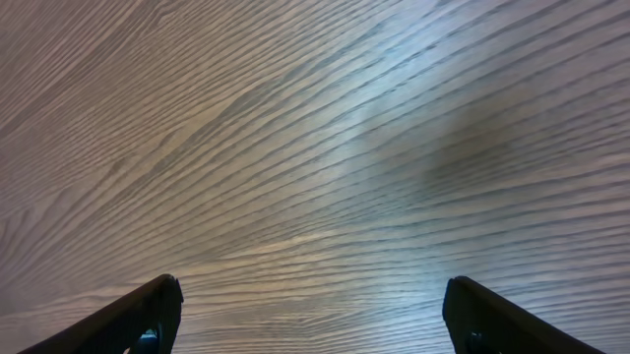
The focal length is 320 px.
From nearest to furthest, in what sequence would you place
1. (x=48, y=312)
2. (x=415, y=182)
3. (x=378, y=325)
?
(x=415, y=182)
(x=378, y=325)
(x=48, y=312)

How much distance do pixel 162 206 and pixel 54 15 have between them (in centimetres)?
20.0

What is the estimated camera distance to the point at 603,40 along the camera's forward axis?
163 millimetres

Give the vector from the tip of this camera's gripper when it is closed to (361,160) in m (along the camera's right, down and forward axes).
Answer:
(0.035, -0.045, 0.129)

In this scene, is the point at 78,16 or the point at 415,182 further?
the point at 78,16

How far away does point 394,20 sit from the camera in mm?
194

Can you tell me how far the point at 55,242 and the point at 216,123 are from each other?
28.7 centimetres

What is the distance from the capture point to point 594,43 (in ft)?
0.540

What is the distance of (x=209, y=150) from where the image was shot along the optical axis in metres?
0.267

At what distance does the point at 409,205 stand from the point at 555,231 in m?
0.087

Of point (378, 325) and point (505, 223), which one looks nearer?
point (505, 223)

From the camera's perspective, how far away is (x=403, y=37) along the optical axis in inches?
7.67

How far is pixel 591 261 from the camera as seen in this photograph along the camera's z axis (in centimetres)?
19.0

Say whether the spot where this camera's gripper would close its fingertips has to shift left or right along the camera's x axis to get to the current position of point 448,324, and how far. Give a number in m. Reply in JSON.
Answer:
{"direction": "right", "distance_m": 0.040}

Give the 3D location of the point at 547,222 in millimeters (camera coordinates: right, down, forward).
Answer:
(144, 29, 193)

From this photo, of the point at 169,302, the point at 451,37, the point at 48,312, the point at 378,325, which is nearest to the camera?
the point at 169,302

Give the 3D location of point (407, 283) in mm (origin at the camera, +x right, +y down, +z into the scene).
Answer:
(70, 80, 235)

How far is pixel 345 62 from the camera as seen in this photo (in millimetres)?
211

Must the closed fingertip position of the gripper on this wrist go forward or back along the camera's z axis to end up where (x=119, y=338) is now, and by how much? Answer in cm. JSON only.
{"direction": "back", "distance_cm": 2.9}

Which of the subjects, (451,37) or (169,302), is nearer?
(169,302)

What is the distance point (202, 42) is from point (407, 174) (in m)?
0.181

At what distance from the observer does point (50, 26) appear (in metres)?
0.293

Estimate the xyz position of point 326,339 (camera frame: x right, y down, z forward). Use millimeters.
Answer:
(12, 142, 275)

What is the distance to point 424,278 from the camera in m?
0.230

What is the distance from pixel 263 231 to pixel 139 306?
196mm

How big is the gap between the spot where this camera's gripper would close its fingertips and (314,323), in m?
0.202

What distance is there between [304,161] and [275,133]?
31 millimetres
